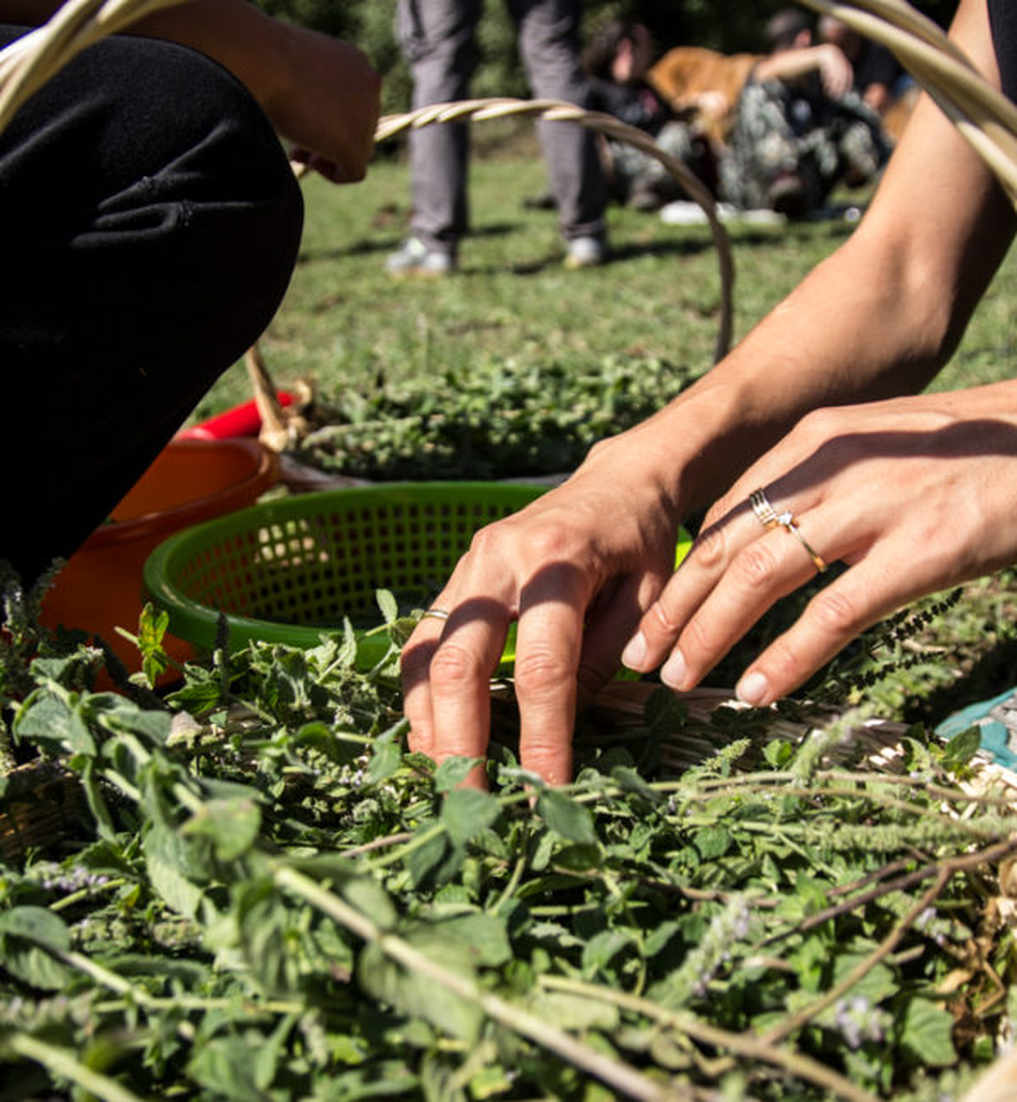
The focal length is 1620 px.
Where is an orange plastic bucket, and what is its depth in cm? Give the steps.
Pixel: (146, 526)
Opposite edges: (70, 628), (243, 438)
Span in the image = sqrt((243 - 70)^2 + (628 - 438)^2) = 257 px
Real span: about 16.5 cm
Depth = focal length * real span / span in the image = 1620 * 16.5 / 257 = 104.0 cm
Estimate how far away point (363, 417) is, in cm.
125.8
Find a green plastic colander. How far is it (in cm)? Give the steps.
Pixel: (322, 563)
Opposite edges: (155, 599), (683, 538)
Span in the image = sqrt((683 - 155)^2 + (599 - 538)^2) = 532 px
Real span: about 35.5 cm
Depth = focal length * real span / span in the image = 1620 * 35.5 / 532 = 108.1 cm
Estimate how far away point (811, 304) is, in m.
0.91
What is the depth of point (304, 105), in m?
0.94
